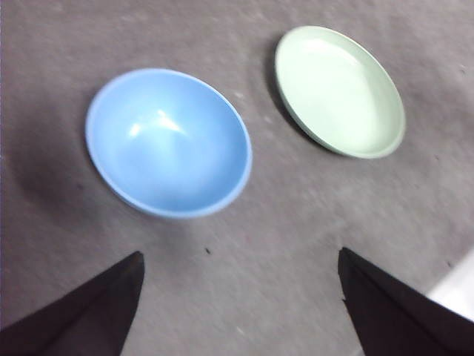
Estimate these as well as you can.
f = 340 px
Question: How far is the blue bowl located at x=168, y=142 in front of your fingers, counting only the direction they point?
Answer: 215 millimeters

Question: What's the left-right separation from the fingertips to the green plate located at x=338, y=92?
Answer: 133 millimeters right

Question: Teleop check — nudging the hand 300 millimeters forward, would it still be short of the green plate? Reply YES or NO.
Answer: YES

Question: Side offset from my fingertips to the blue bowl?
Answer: 73 millimeters left

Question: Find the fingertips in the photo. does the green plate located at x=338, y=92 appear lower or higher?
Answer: higher

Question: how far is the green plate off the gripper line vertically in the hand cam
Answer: 19 millimeters up

